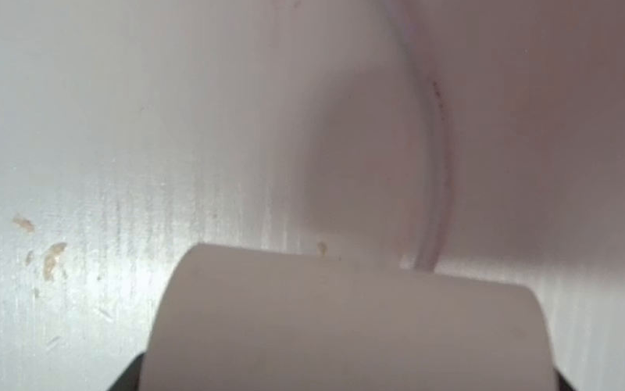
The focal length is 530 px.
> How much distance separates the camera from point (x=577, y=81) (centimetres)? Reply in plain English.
The depth of point (x=577, y=81) is 12.7 cm.
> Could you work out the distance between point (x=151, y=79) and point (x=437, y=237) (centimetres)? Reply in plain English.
Taking depth into account, point (x=151, y=79) and point (x=437, y=237) are 8.3 cm apart.
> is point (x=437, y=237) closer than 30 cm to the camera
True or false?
true
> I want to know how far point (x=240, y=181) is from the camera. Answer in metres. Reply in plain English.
Looking through the camera, point (x=240, y=181) is about 0.140 m away.
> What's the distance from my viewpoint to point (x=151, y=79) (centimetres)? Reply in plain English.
Measured from the camera, point (x=151, y=79) is 13.3 cm away.
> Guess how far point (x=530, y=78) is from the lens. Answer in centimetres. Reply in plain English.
In camera coordinates, point (x=530, y=78) has a depth of 12.8 cm.
